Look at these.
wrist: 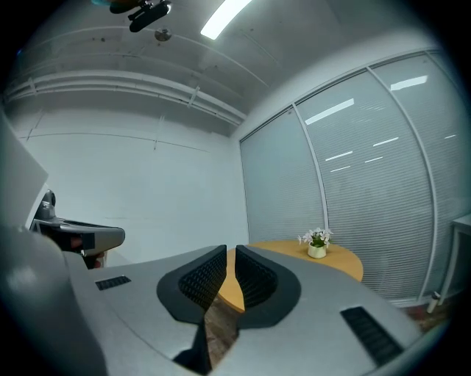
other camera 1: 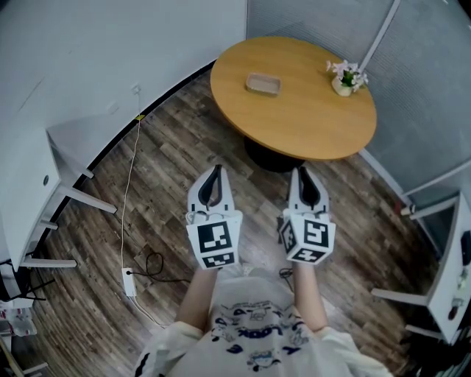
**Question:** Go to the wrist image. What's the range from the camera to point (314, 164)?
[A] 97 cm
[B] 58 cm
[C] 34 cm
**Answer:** A

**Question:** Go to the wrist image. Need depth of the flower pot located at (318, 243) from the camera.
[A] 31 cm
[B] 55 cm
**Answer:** B

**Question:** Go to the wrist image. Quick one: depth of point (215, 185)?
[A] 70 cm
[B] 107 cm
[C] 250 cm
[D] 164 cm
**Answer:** D

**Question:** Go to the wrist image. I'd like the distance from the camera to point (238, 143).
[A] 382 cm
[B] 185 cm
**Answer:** B

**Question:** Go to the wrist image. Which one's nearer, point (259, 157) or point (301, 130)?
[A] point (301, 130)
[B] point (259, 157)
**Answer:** A

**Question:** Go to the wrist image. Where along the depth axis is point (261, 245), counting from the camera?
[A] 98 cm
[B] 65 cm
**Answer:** A

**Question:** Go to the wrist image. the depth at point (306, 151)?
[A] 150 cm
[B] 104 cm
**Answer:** B

